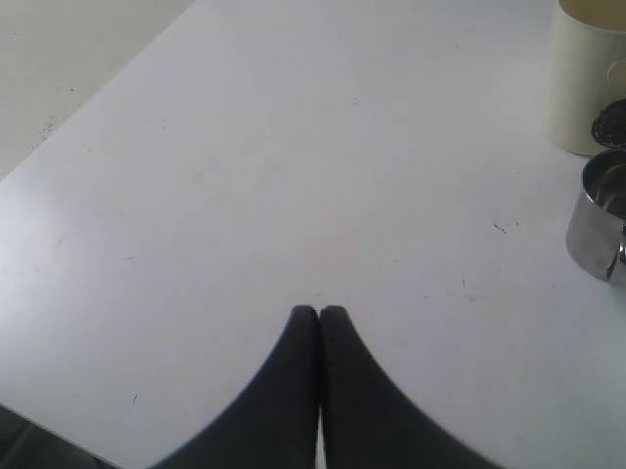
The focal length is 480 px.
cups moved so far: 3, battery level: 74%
Q: distance the point at (117, 364) and the point at (286, 44)
(in centimeters) No need to be exact. Digits only.
A: 53
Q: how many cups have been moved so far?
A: 3 cups
Q: Find the depth of the cream bin located at (587, 78). (in centimeters) No need to be exact. Digits only.
A: 42
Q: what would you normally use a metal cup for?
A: holding drinks or other liquids
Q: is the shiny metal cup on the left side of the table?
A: no, it's on the right
Q: Report the point-to-point distance between the cream bin located at (587, 78) and the point at (194, 221). (in centimeters) No need to be exact. Digits only.
A: 39
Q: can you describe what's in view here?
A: a mostly bare, pale tabletop with a few scuffs and dark marks fills most of the view. a couple of round containers sit at the right edge, partly cut off. dark gripper fingers poke in from the bottom.
